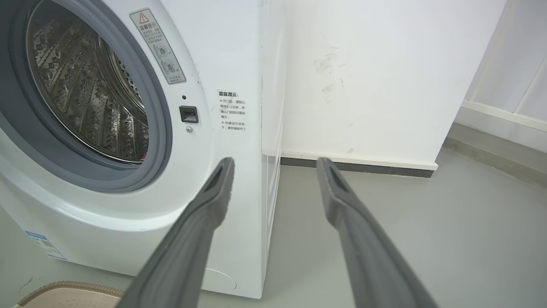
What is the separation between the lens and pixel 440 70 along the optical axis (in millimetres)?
720

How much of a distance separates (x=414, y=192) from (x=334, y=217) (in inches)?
38.10

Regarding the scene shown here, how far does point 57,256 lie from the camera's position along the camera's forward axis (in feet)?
1.796

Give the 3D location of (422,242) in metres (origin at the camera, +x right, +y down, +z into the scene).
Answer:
(0.485, 0.293, 0.665)

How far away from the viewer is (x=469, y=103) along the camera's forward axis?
3.746ft

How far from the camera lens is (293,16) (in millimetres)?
668

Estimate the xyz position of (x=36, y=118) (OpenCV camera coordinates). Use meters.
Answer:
(-0.455, -0.063, 0.390)

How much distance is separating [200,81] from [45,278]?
75.0 centimetres

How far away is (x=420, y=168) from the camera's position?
35.76 inches

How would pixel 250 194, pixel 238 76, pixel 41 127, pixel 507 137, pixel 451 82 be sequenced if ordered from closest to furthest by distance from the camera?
pixel 238 76
pixel 250 194
pixel 41 127
pixel 451 82
pixel 507 137

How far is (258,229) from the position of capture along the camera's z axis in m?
0.360

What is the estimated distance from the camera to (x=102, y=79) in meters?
0.646

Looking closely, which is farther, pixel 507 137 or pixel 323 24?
pixel 507 137

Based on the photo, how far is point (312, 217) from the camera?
2.460ft

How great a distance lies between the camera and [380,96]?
0.794 metres

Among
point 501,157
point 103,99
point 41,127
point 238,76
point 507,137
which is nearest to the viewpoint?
point 238,76

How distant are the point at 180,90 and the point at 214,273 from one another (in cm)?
39.3

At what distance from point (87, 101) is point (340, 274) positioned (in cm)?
87.3

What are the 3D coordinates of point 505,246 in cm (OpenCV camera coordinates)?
(76.7, 31.2, 64.6)

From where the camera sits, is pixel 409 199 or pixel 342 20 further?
pixel 409 199

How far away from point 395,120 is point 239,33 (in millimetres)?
813

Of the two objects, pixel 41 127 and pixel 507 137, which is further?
pixel 507 137

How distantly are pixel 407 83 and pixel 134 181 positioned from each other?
2.895 feet
